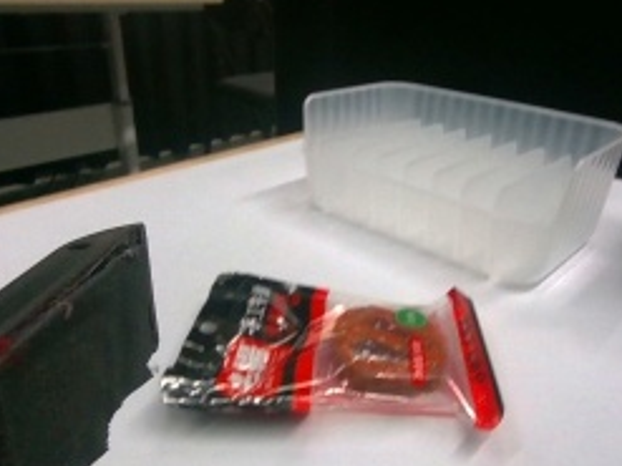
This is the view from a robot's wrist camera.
Would a finger opening of 490 mm be too small for the container near x=467, y=172?
No
Which direction, right or left, would a robot push the container near x=467, y=172 to get it to the packet?
Left
In the wrist camera image, which vertical direction is the packet from the container near x=467, y=172? Reply with down or up.
Down
